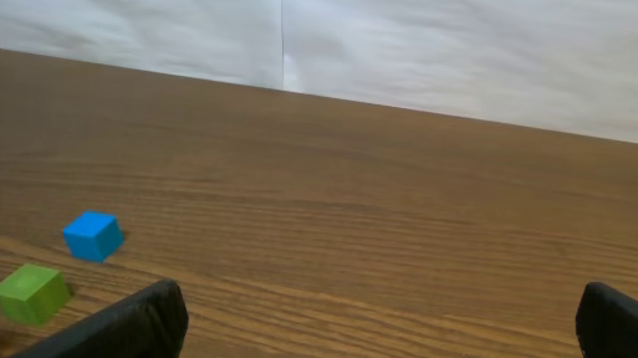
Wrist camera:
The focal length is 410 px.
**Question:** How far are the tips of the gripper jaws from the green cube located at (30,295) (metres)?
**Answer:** 0.277 m.

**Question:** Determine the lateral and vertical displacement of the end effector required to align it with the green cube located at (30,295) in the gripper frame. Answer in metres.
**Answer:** Go 0.225 m left and 0.114 m down.

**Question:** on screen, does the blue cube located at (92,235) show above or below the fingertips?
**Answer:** In the image, the blue cube located at (92,235) is above the fingertips.

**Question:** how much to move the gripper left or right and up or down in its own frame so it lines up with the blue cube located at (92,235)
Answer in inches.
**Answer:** Go 8.8 in left and 4.4 in down.

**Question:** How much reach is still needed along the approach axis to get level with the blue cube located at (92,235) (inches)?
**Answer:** Estimated 6.9 in.

